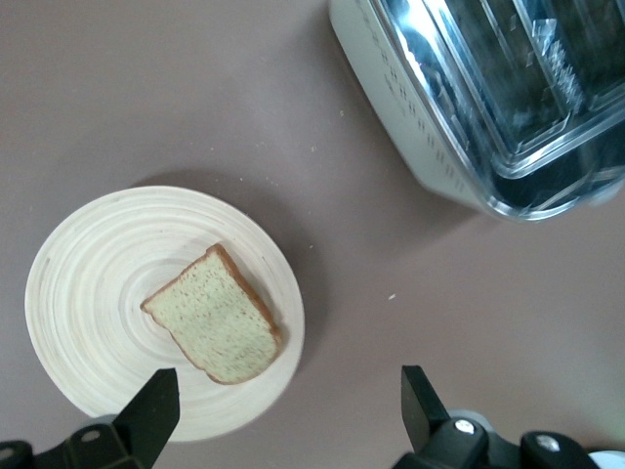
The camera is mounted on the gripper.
If the camera wanted to lean toward the plate seen at (x=131, y=239), which way would it lean, right or left?
left

Is the bread seen at (x=218, y=319) closer to the image's left edge than to its right edge?
yes

Hand placement for shoving the bread seen at (x=218, y=319) toward the gripper: right or left side of it, from the camera's view?
left

